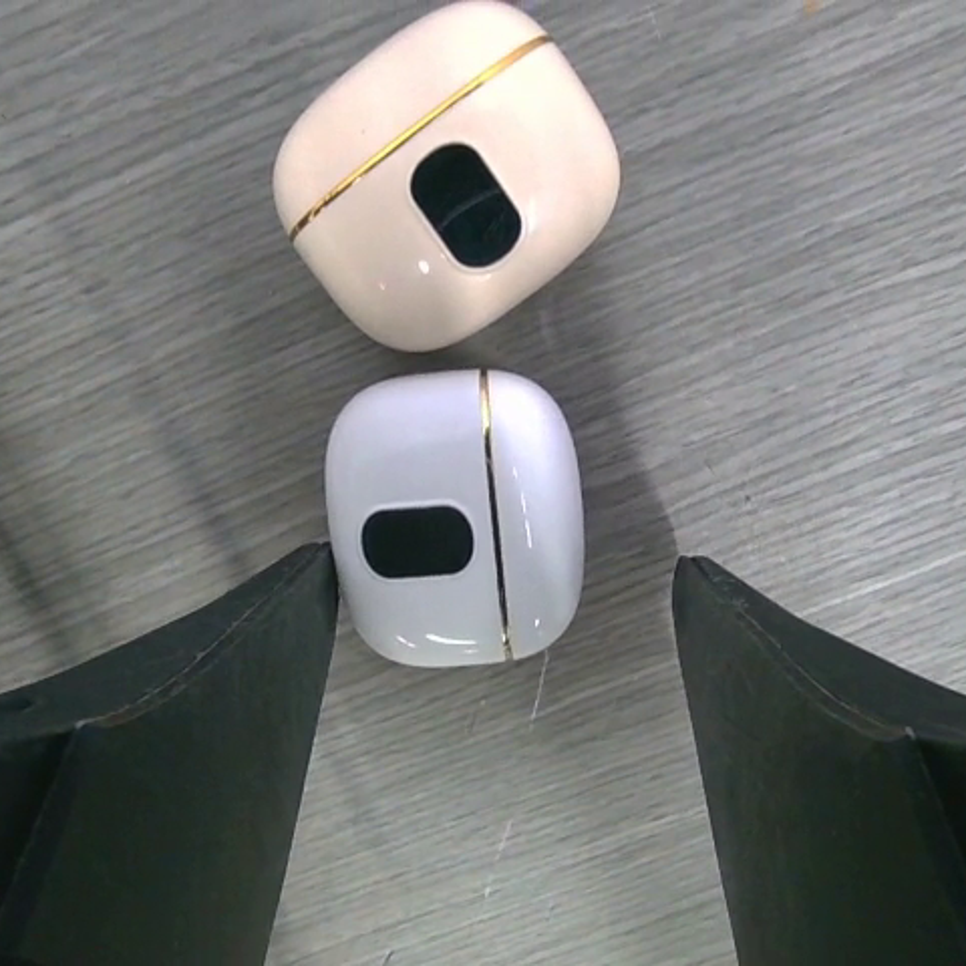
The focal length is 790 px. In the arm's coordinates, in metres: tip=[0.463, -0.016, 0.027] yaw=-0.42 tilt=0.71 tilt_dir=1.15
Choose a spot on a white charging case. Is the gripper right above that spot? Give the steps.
White charging case: pixel (453, 473)
Going straight down, the gripper lands at: (501, 577)
Offset right in the picture ≈ -0.008 m
Offset up in the picture ≈ 0.022 m
Picture right, in the arm's axes = (cos(yaw), sin(yaw)) = (cos(-0.42), sin(-0.42)) = (0.913, -0.408)
Picture up, in the arm's axes = (-sin(yaw), cos(yaw)) = (0.408, 0.913)
Move = offset right × picture right + offset up × picture up = -0.008 × (0.913, -0.408) + 0.022 × (0.408, 0.913) = (0.002, 0.023) m
Target = tip + move = (0.463, -0.016) + (0.002, 0.023) = (0.465, 0.007) m
Distance to move = √(0.002² + 0.023²) = 0.023 m
Lined up (within 0.02 m)? 0.023 ≥ 0.02, so no
